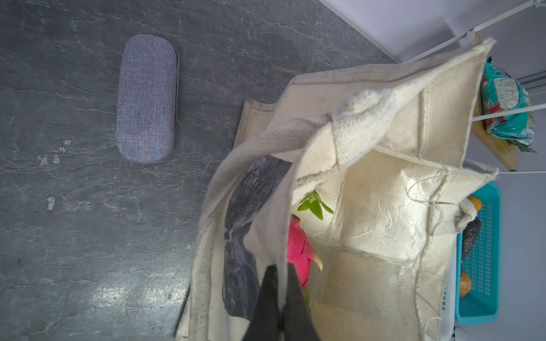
Suppose the picture is shown in a mirror. Does the bag at pixel (x=363, y=133) then appear on the left?
Answer: yes
If you counted objects on each side of the photo's vertical midline, which side's count, left or right, would leave out the oblong grey-blue fabric case at pixel (x=148, y=71)?
Answer: right
Imagine arms parked at each side of the frame. Which arm, right or left, would need to stretch more to reach the bag at pixel (x=363, y=133)?
Answer: left
